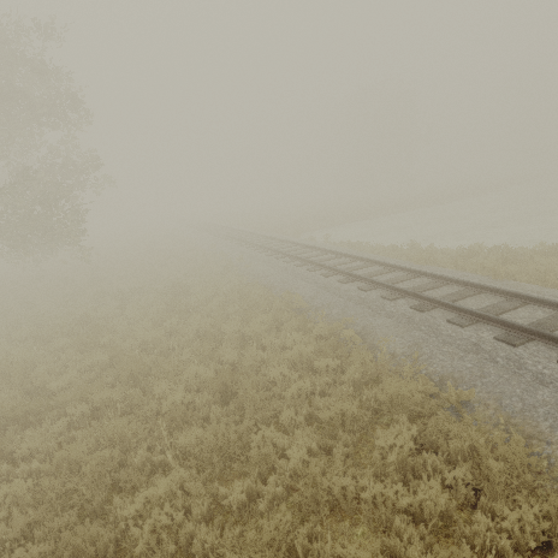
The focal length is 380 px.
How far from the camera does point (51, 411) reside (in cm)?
861

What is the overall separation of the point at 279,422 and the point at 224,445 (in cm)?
94

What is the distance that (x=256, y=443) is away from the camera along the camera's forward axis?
6.02 m

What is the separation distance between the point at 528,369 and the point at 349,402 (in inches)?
118

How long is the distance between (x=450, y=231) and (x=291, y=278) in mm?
15067

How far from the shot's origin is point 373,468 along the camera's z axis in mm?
4972

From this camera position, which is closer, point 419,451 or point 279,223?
point 419,451

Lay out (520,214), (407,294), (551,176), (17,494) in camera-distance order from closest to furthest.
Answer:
1. (17,494)
2. (407,294)
3. (520,214)
4. (551,176)

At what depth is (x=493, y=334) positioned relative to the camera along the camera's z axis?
717 centimetres

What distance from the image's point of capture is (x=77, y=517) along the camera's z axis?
5.45 meters

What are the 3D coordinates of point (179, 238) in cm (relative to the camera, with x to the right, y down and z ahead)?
(-799, -332, 3257)

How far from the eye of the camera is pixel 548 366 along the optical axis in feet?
19.2

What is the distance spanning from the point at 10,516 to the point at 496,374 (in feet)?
24.2

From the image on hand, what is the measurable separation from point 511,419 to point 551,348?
2.03m

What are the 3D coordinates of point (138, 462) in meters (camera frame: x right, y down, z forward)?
(-2.07, 2.76, 6.01)

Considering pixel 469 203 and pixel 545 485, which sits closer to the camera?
pixel 545 485

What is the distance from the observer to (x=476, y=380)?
19.9 ft

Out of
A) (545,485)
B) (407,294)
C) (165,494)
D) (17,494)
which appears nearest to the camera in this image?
(545,485)

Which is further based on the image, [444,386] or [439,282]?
[439,282]

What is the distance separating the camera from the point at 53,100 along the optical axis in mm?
19697

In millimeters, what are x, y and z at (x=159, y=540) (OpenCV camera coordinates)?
(-1396, 3111, 4727)
